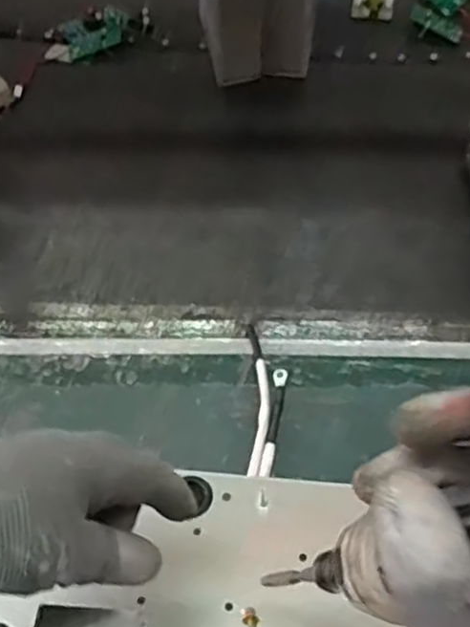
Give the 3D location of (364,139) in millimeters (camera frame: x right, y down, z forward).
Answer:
(164, -220, 914)

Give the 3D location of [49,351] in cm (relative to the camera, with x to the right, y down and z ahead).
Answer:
(-18.5, 3.8, 68.7)

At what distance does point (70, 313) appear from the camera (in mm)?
715

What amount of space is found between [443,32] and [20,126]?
0.585m

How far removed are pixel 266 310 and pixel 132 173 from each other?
252 mm

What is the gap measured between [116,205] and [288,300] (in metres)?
0.232

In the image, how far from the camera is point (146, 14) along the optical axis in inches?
39.97

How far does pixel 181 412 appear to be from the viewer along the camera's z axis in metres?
0.640

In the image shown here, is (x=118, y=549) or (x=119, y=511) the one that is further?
(x=119, y=511)

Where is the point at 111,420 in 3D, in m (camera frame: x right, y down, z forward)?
(-0.114, 0.098, 0.633)

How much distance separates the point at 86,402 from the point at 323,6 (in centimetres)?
72.0

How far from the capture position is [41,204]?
803 mm

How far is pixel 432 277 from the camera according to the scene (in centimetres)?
72.7

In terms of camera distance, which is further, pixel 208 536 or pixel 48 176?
pixel 48 176

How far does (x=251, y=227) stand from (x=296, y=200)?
0.223 feet

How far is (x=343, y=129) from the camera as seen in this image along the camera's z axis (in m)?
0.925

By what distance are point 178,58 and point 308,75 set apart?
7.22 inches

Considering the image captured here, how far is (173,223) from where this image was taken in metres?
0.785

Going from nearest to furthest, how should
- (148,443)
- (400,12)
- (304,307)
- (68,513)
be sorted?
1. (68,513)
2. (148,443)
3. (304,307)
4. (400,12)

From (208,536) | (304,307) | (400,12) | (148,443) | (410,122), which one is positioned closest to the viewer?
(208,536)

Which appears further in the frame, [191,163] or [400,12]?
[400,12]

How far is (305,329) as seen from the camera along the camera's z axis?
2.271ft

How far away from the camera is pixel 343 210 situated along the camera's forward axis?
2.626ft
